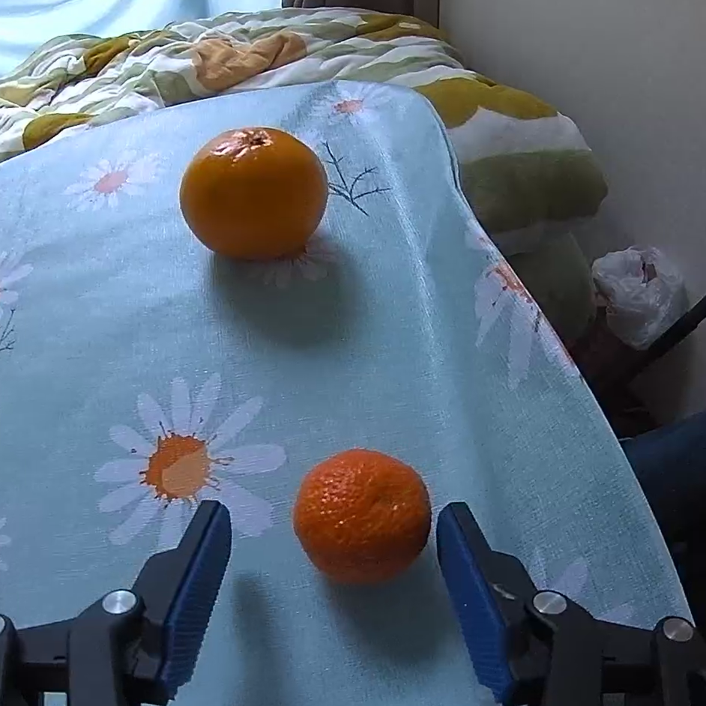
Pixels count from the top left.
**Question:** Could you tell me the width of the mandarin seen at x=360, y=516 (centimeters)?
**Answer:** ~3.4 cm

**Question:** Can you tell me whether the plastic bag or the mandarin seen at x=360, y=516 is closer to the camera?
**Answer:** The mandarin

